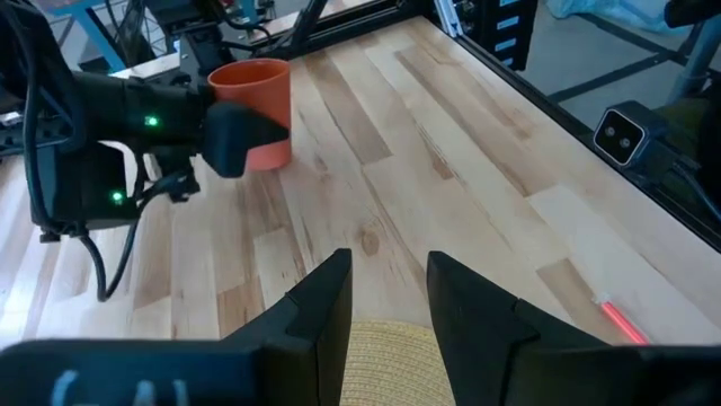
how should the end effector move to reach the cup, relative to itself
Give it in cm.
10.9 centimetres left / 4.2 centimetres up / 27.3 centimetres forward
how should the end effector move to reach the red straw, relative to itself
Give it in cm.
18.2 centimetres right / 11.7 centimetres down / 14.0 centimetres forward
